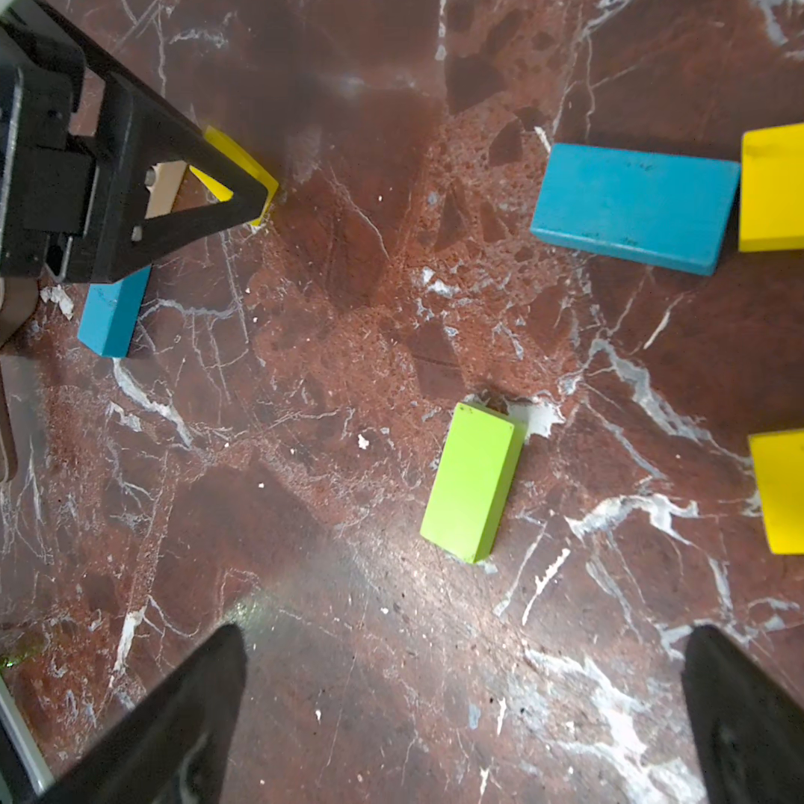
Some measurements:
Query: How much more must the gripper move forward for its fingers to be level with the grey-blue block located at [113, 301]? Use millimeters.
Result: It's 206 mm.
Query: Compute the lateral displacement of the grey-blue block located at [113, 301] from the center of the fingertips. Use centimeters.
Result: 20 cm to the left, roughly.
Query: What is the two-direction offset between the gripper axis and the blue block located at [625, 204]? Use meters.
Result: The sideways and vertical offset from the gripper's axis to the blue block located at [625, 204] is 0.05 m to the right and 0.06 m up.
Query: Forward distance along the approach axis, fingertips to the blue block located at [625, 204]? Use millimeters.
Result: The blue block located at [625, 204]: 103 mm.
